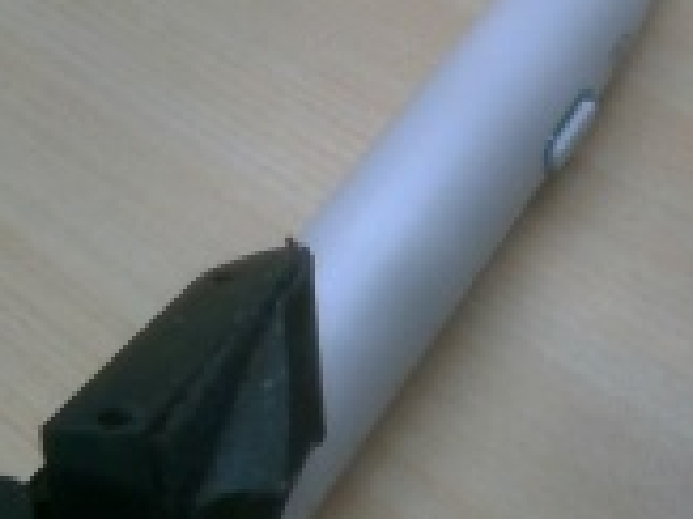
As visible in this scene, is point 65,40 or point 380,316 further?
point 65,40

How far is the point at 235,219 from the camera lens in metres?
0.170

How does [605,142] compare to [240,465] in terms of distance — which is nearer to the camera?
[240,465]

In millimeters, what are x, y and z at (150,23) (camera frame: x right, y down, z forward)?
(-37, -47, 195)

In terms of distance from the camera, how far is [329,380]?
0.133 meters

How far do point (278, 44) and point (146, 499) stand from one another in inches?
5.13

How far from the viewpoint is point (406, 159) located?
14.3 cm

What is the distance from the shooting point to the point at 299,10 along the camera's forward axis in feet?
0.617

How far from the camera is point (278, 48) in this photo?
18.5 cm

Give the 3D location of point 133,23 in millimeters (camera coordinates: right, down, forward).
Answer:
(-41, -47, 196)

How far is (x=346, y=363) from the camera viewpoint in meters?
0.134

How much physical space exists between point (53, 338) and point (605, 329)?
92mm

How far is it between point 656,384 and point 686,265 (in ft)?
0.070

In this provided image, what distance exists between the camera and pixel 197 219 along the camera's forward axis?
172 millimetres

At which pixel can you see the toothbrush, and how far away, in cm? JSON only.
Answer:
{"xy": [478, 163], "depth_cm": 14.0}

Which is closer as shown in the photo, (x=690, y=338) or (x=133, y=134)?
(x=690, y=338)

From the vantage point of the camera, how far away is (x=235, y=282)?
0.089 meters

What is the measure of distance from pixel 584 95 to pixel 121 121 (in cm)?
8.8
